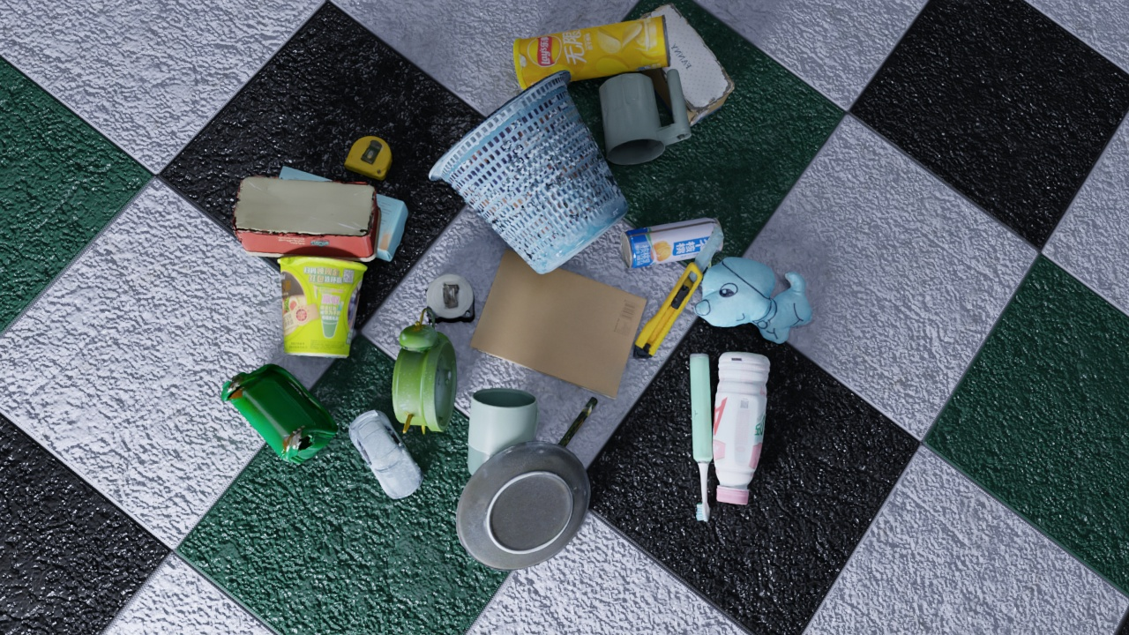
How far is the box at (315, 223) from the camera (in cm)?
101.1
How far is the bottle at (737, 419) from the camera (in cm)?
107.5
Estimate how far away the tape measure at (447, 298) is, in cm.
109.0
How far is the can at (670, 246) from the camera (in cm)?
112.6
